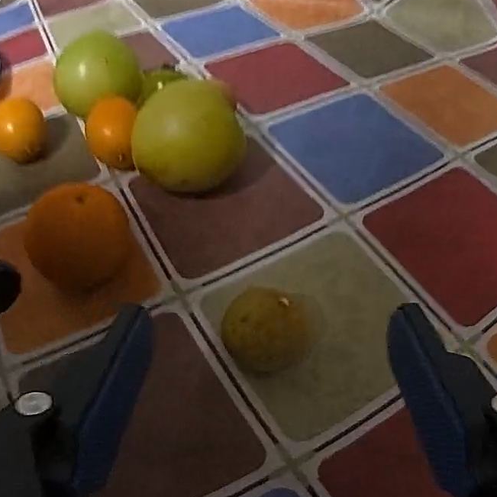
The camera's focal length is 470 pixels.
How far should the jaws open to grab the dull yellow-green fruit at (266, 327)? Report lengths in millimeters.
30 mm
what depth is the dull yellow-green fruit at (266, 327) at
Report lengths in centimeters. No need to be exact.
14 cm
